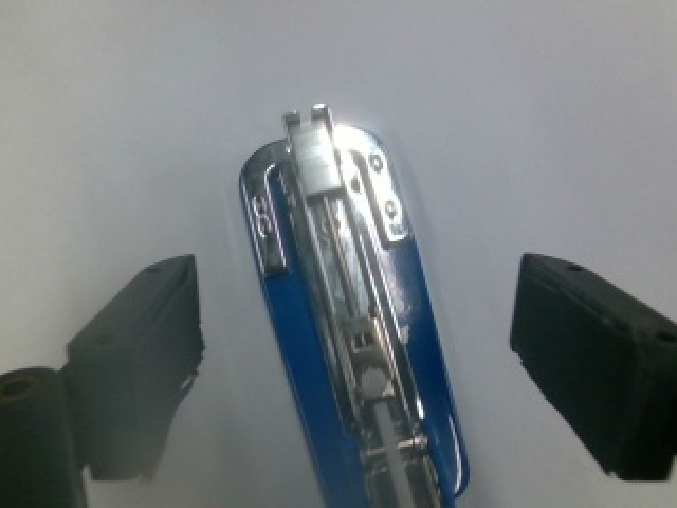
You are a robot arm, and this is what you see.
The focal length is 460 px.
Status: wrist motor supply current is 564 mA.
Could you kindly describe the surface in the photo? It is a plain, smooth, pale grey or white surface.
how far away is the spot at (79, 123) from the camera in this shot ~183 mm.
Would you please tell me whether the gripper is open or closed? The gripper is open.
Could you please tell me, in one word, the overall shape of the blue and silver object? Elongated
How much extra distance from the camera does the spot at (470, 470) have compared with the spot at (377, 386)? ~23 mm.
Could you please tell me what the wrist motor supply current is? The wrist motor supply current is 564 mA.
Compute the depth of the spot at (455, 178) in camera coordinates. ~179 mm.
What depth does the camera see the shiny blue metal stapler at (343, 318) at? ~140 mm.
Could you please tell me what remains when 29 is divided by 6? The remainder is 5.
